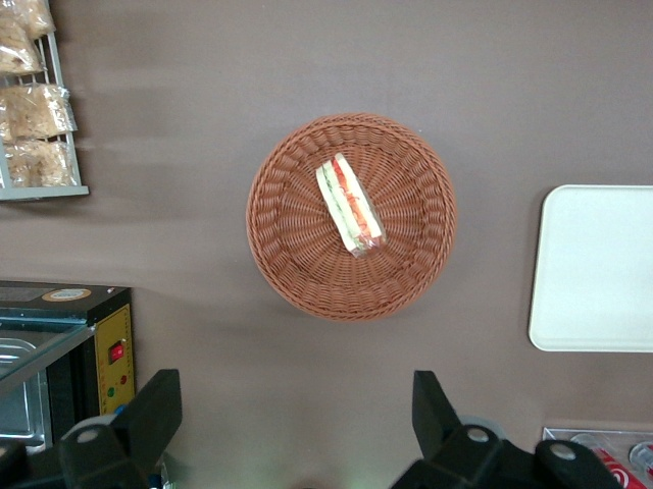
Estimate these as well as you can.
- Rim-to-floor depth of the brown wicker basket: 0.046 m
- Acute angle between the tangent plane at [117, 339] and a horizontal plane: 89°
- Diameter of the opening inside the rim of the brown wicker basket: 0.274 m
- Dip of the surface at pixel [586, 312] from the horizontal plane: 0°
